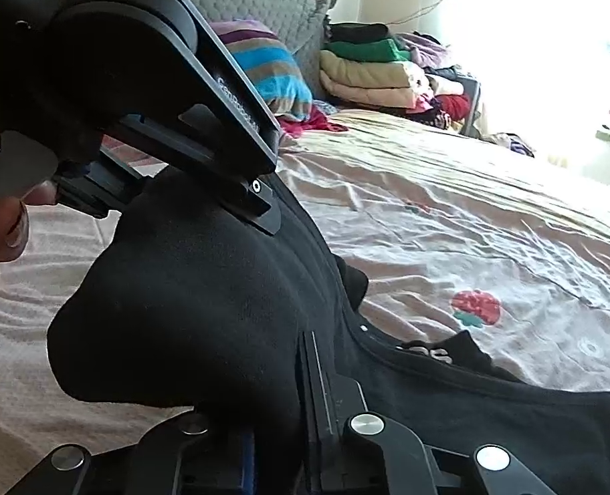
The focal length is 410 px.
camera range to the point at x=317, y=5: 1718 mm
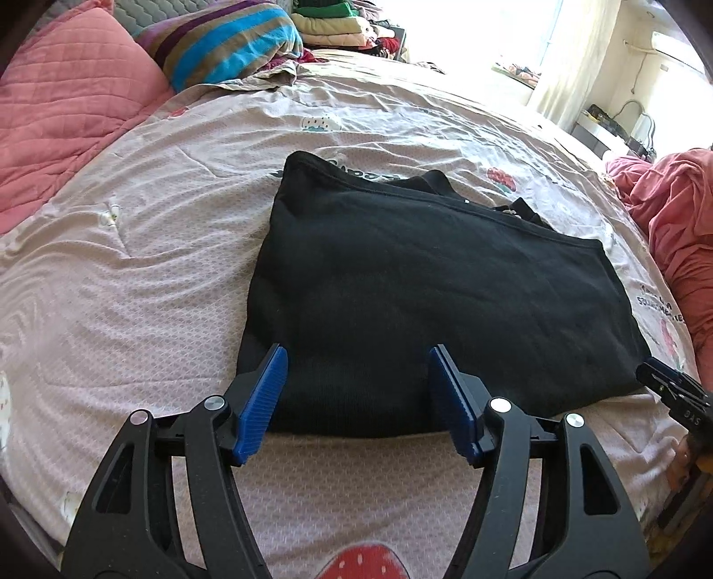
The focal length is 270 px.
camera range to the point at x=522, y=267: 209 mm
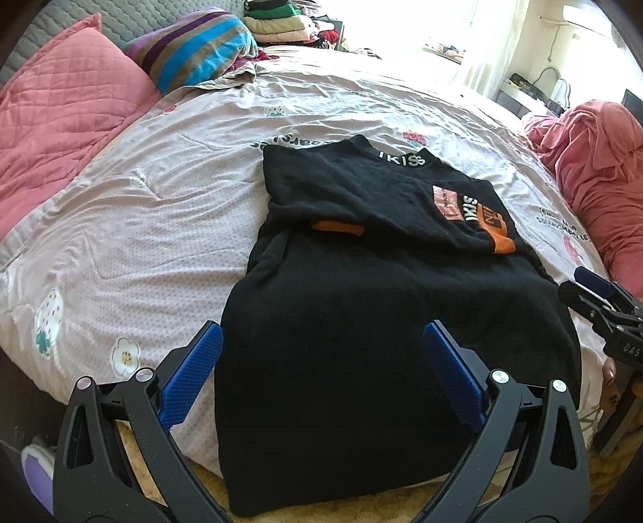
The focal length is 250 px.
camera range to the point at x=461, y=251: 249 mm
